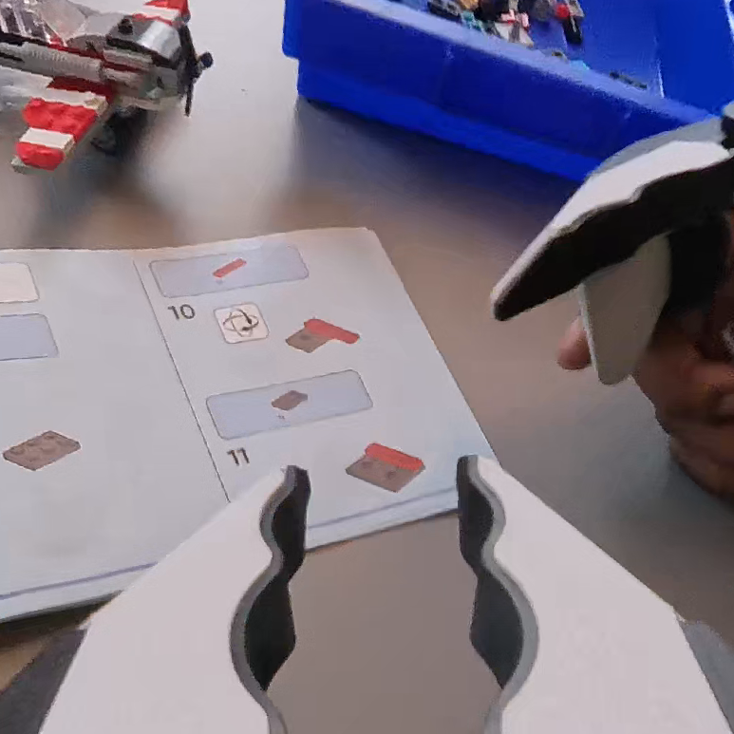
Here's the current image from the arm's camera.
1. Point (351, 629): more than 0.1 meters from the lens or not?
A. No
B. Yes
B. Yes
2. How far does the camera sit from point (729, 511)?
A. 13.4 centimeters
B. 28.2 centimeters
B. 28.2 centimeters
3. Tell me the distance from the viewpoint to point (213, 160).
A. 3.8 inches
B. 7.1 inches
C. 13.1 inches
C. 13.1 inches
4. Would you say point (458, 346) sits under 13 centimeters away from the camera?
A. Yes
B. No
B. No
